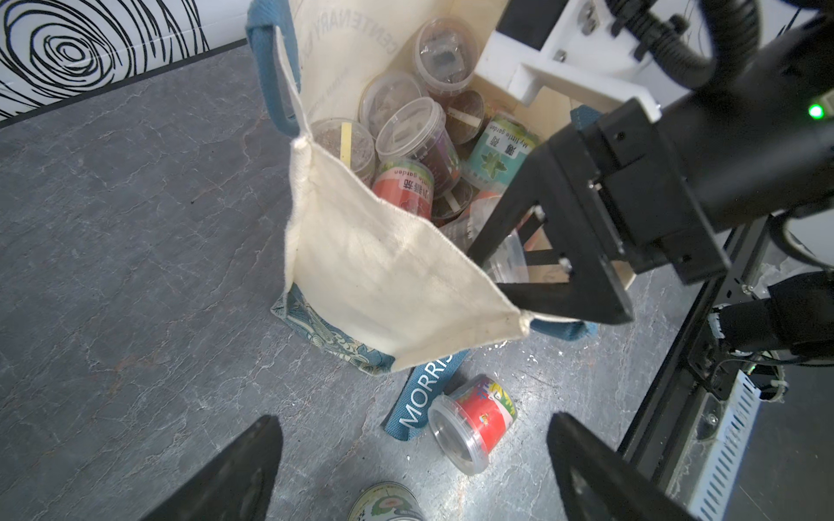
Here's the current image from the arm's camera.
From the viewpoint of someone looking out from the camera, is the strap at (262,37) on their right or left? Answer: Left.
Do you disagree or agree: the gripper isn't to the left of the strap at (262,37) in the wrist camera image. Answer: Agree.
